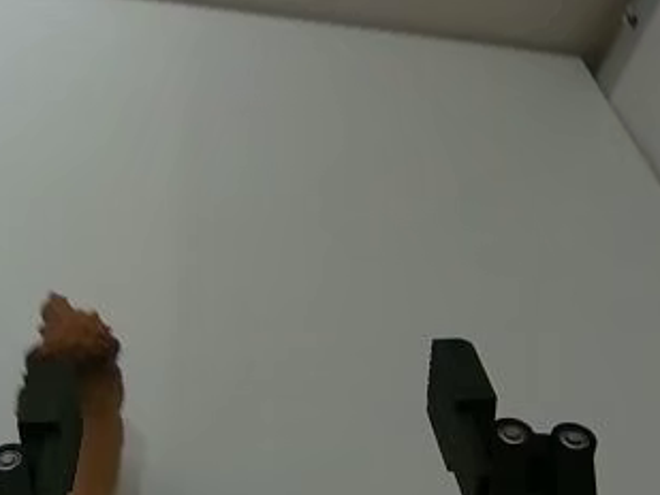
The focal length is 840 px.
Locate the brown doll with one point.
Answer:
(97, 459)

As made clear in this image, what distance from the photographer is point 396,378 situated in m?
0.404

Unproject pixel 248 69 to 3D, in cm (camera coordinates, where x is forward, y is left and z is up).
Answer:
(50.0, 4.9, 10.8)

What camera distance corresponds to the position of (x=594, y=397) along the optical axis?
0.438 m

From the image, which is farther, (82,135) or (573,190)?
(573,190)

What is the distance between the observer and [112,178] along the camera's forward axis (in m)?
0.415

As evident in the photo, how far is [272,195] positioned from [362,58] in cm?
15.3

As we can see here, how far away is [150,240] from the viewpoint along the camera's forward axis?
0.403 m

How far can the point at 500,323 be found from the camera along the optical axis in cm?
44.3

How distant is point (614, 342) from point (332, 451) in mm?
178

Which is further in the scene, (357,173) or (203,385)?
(357,173)

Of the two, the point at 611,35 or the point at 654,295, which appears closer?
the point at 654,295

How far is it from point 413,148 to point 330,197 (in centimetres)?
7.7

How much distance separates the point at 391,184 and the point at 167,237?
0.136 meters

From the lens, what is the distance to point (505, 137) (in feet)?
1.787

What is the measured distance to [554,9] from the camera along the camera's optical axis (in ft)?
2.064

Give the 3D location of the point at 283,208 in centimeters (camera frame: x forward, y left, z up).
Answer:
(43.9, 2.5, 2.1)

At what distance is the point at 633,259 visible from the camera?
51.2 cm
